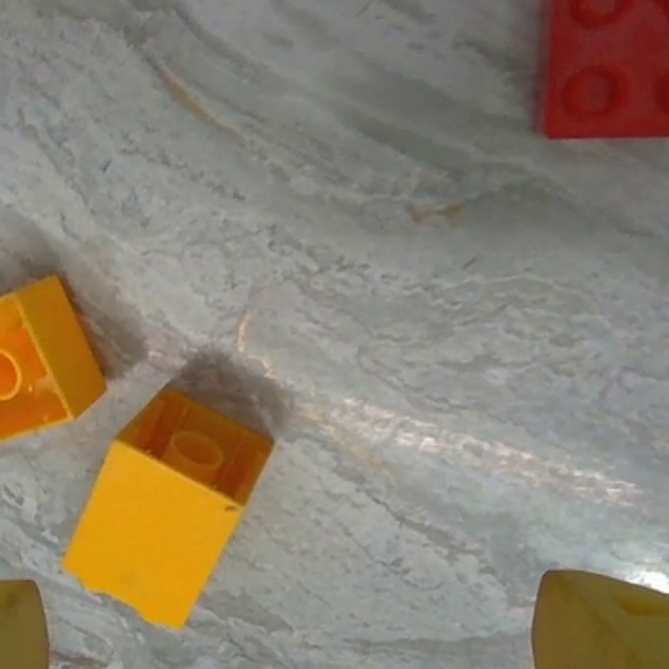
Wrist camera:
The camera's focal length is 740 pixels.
Q1. Seen from the camera, would moving rightward make the gripper's sideways miss of the orange cube brick at (6,362) worse?
(A) no
(B) yes
A1. (B) yes

Q2. When passing the orange cube brick at (6,362) over to the red square brick at (652,38), does the object travel rightward in the photo?
(A) no
(B) yes
A2. (B) yes

Q3. If a scanner swept across the photo starting from its left edge, which would it reach first, the yellow brick at (163,508) or the red square brick at (652,38)?
(A) the yellow brick
(B) the red square brick
A3. (A) the yellow brick

Q4. Splitting the photo down the middle, which half would be safe to throw away if the yellow brick at (163,508) is needed, left or right?
(A) right
(B) left
A4. (A) right

